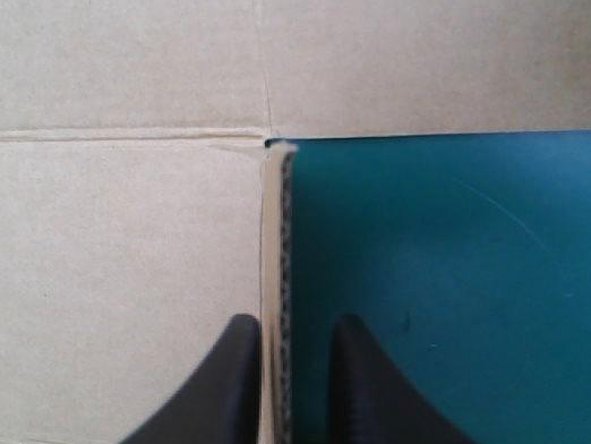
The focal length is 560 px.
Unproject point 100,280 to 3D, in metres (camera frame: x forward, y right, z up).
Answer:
(0.191, -0.066, -0.020)

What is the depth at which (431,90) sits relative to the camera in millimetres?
147

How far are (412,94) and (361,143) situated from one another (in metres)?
0.019

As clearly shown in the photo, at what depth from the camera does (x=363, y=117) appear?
15.3 centimetres

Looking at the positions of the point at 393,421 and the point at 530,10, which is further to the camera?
the point at 530,10

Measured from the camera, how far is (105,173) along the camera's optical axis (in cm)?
17.8

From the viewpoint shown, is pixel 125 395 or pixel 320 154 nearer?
pixel 320 154

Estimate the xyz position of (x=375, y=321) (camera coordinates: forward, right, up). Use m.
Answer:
(0.169, 0.024, -0.030)

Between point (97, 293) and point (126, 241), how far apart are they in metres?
0.024

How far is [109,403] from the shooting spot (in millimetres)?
207

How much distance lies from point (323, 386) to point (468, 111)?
0.095m

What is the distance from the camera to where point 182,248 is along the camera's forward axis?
18.0 cm

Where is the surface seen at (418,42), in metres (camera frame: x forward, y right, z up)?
(0.144, 0.032, 0.046)

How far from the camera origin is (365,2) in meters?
0.144

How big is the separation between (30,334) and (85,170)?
2.75 inches

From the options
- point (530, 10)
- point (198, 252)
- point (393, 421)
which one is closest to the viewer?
point (393, 421)

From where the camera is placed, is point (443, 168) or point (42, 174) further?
point (42, 174)

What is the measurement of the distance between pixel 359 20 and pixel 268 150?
0.043 metres

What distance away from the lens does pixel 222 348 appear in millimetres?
102

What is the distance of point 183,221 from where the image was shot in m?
0.177

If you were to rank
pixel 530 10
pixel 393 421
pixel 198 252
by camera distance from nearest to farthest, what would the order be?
pixel 393 421, pixel 530 10, pixel 198 252

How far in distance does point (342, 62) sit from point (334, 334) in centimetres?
7.6

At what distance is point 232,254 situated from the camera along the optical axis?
0.176m
